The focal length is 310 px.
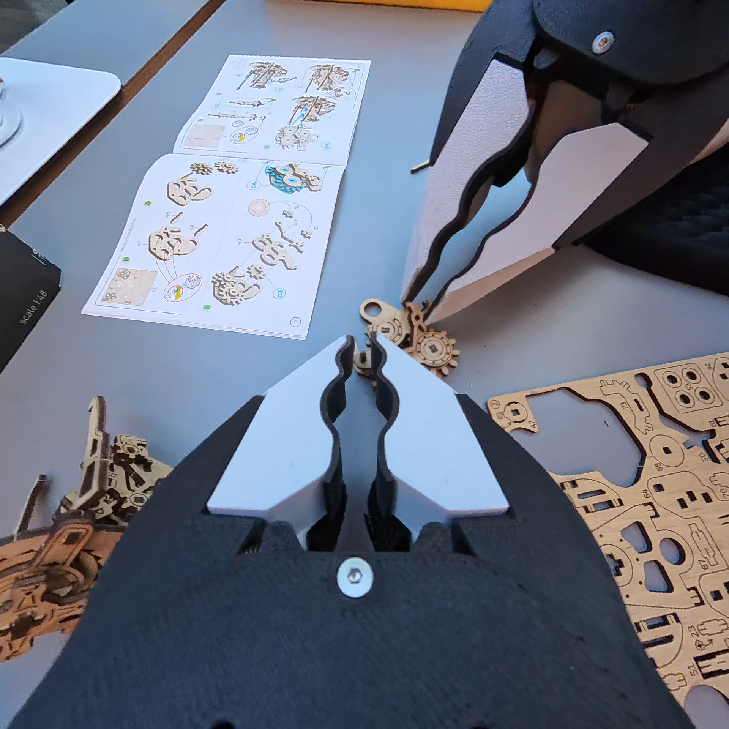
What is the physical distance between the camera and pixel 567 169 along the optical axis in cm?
11.6

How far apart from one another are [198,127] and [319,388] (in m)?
0.289

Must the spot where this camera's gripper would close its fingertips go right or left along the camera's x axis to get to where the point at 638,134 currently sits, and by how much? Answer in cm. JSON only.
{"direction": "right", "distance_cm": 9.6}

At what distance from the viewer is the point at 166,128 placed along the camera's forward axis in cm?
26.0

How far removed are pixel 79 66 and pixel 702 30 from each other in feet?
1.562

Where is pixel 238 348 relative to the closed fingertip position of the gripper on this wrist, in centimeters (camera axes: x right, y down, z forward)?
(-7.2, 0.5, 2.4)

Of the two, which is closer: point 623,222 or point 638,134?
point 638,134

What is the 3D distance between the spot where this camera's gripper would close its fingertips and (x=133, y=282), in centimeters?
15.8

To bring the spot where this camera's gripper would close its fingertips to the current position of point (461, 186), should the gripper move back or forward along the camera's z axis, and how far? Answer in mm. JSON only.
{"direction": "back", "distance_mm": 19}

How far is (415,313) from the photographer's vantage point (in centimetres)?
16.6

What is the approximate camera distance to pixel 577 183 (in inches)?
4.54

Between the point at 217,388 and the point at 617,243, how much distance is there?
0.255 m

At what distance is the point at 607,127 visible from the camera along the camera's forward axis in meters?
0.108

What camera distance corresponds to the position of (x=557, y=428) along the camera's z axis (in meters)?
0.156

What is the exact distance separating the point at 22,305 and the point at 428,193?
0.232 metres

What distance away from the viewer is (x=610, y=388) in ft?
0.529

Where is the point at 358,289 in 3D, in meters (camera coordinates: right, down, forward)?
(-0.004, -0.047, 0.192)

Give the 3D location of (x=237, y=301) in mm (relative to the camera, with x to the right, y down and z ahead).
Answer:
(-78, -39, 189)

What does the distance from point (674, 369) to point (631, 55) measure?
146mm

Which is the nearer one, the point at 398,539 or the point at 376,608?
the point at 376,608

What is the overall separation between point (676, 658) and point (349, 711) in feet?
0.529

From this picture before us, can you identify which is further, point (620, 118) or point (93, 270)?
point (93, 270)

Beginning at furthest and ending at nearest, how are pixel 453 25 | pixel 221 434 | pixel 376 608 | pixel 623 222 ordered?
pixel 453 25, pixel 623 222, pixel 221 434, pixel 376 608

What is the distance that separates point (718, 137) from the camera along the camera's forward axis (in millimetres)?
139

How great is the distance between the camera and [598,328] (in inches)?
7.01

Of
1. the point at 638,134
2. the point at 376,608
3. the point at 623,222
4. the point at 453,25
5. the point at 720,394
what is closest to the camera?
the point at 376,608

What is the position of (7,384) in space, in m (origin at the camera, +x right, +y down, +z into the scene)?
(-0.197, 0.011, 0.169)
